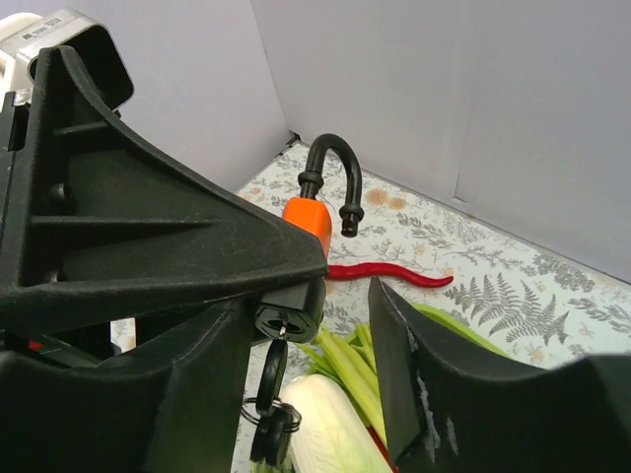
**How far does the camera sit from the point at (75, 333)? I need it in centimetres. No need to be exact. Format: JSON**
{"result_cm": 12}

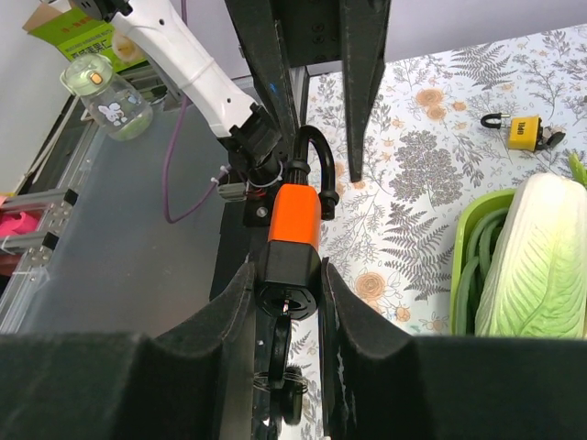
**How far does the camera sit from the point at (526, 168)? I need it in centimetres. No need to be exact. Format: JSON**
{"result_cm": 51}

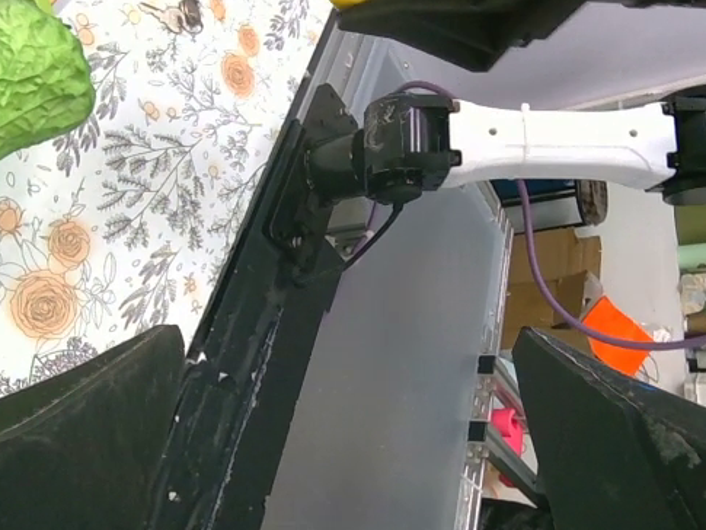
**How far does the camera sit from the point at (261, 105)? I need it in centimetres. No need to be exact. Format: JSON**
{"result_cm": 51}

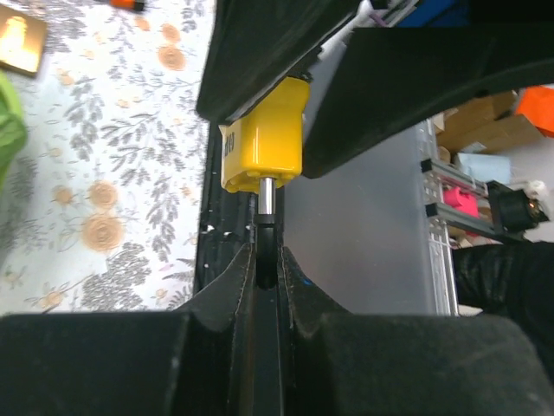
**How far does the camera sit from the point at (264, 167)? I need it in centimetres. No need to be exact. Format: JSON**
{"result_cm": 11}

